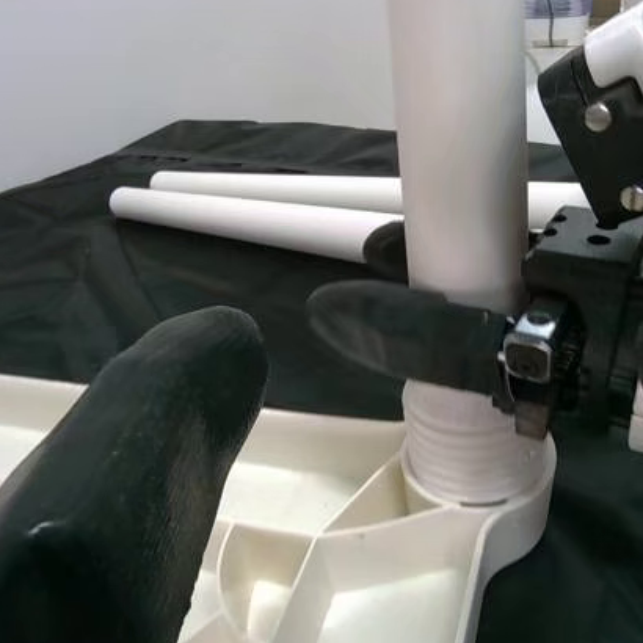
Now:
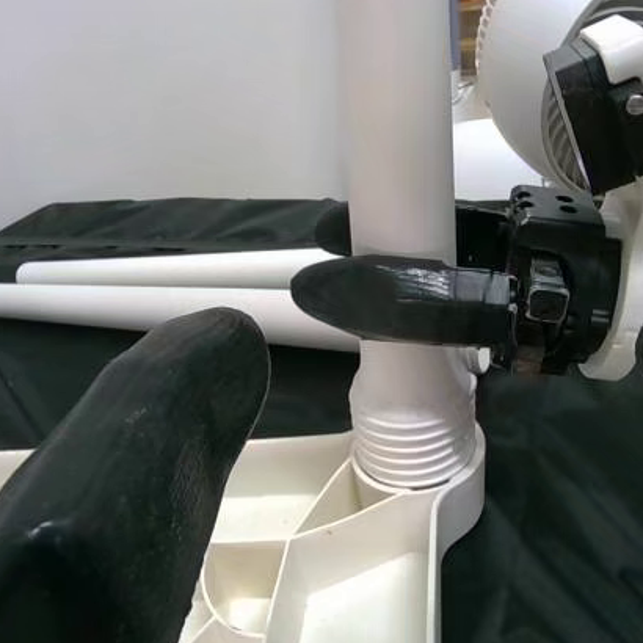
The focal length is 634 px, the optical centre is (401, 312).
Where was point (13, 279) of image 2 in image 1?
[147, 186]
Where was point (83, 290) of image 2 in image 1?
[212, 201]
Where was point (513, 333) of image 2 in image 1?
moved
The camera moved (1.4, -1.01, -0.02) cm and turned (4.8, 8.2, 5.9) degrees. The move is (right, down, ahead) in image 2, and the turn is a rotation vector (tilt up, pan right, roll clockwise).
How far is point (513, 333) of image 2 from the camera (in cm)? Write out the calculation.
Same point in image 1: it moved, so can't triangulate
Estimated depth ≈ 21.3 cm
